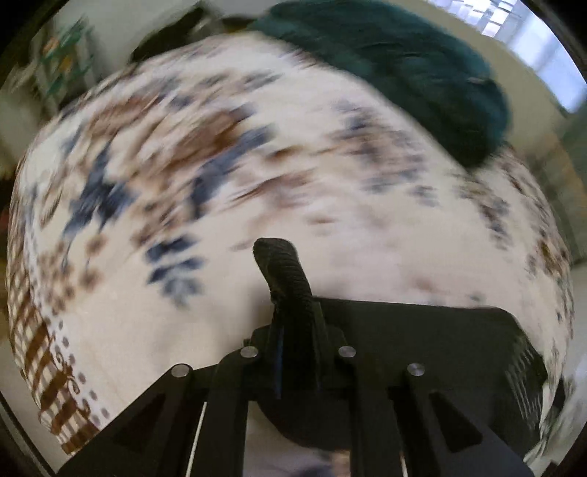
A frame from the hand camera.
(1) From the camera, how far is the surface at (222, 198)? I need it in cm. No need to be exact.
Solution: 21 centimetres
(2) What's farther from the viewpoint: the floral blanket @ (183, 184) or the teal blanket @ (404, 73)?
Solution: the teal blanket
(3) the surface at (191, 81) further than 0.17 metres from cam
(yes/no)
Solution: yes
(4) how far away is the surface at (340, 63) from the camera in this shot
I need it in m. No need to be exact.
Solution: 0.39 metres
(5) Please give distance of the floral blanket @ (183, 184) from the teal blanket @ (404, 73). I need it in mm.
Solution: 492 millimetres
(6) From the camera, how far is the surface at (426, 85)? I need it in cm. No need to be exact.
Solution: 32 centimetres
